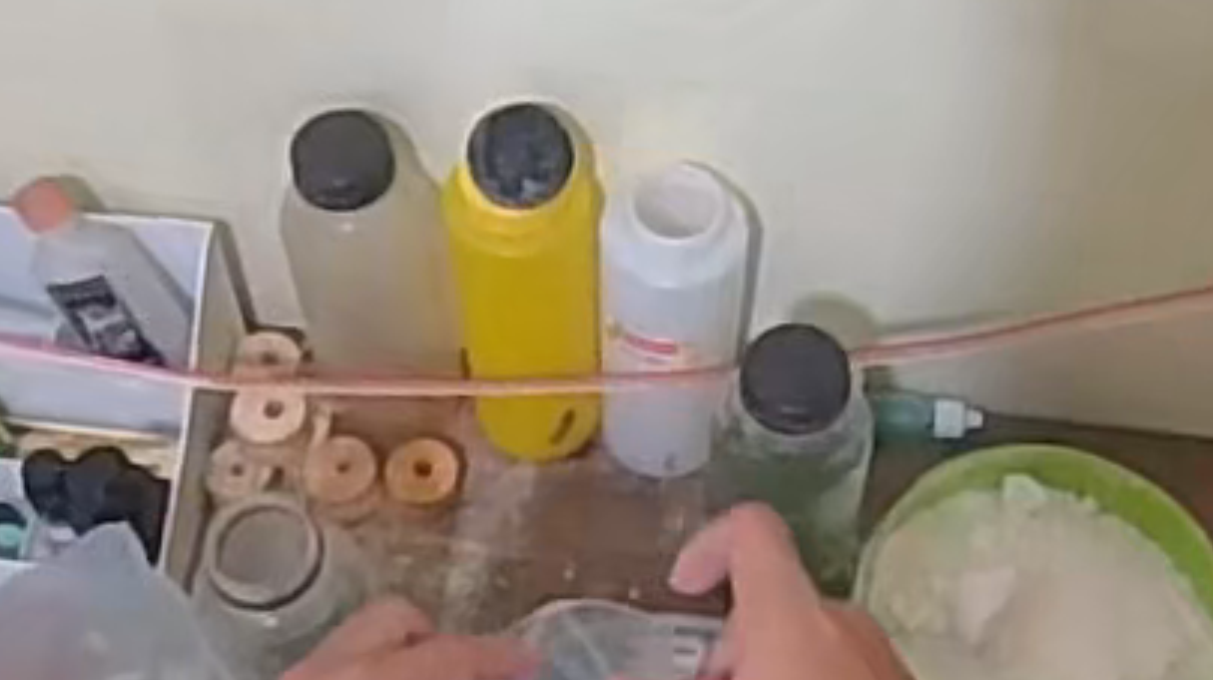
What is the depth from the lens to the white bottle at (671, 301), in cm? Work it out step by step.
Opposite edges: (678, 159), (678, 478)
True span across the view ≈ 13.6 cm
Span in pixels = 478 − 159 = 319 px
Focal length ≈ 1810 px
Depth = focal length × true span / span in pixels = 1810 × 13.6 / 319 = 77.2 cm
